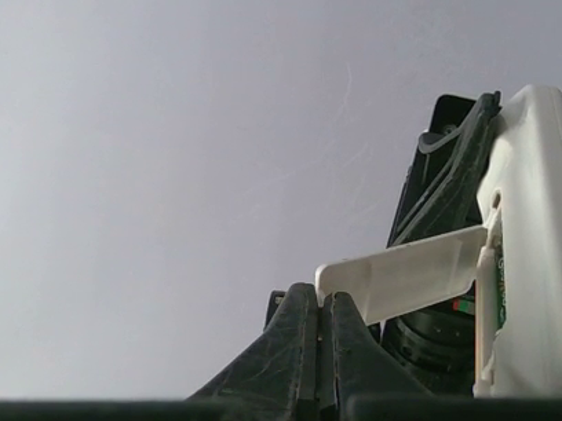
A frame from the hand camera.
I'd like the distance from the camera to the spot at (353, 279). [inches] About 5.9 in.
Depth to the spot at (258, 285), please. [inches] About 29.0 in.
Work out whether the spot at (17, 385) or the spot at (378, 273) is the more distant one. The spot at (17, 385).
